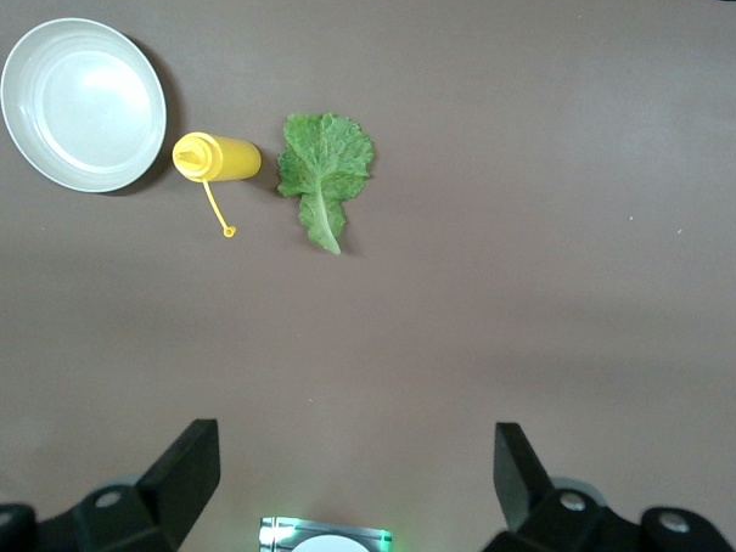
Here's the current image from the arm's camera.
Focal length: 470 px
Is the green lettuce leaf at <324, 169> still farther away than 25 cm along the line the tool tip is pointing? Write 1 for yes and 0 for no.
1
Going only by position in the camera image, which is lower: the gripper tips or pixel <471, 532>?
pixel <471, 532>
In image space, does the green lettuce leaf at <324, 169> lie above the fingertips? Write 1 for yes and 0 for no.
1
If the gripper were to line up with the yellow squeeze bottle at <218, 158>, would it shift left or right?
left
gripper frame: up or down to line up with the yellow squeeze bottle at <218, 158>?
up
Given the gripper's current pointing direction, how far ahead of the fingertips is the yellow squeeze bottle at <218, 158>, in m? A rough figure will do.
0.31 m
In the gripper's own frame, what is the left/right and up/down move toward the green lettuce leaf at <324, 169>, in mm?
left by 68 mm / up by 124 mm
